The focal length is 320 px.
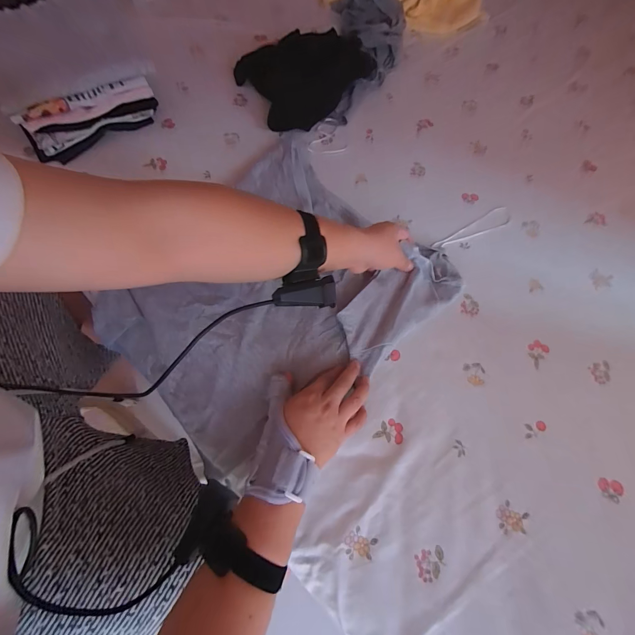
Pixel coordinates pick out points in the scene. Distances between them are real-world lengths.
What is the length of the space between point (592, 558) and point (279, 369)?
1.344 ft

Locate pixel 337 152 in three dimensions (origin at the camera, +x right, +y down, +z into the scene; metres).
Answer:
(0.037, -0.312, 0.614)

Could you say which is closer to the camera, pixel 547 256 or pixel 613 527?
pixel 613 527

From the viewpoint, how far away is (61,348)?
1.685 ft

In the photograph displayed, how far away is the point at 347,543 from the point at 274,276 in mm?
313

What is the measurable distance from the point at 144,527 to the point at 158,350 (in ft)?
0.712

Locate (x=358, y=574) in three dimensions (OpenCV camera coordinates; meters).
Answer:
(0.045, 0.282, 0.354)

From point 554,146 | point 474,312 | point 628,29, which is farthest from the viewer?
point 628,29

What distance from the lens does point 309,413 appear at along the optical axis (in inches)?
14.51

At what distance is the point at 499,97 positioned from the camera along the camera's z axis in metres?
0.664

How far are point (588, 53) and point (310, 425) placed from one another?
0.993 metres

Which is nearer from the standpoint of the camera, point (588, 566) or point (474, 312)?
point (588, 566)

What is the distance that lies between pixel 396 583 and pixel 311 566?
0.309ft

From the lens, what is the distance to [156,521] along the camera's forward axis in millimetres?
401

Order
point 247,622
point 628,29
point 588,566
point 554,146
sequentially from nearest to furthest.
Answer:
point 247,622, point 588,566, point 554,146, point 628,29

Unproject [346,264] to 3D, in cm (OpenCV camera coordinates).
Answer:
(4.0, -7.1, 43.9)

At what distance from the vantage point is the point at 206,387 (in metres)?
0.435

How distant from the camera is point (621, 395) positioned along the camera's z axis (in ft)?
1.410

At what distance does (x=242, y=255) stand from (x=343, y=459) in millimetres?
272

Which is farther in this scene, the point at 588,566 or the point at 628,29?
the point at 628,29

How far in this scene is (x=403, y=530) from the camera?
0.366 m

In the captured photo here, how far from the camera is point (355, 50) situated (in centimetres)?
64.2

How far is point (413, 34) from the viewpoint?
74.6 centimetres
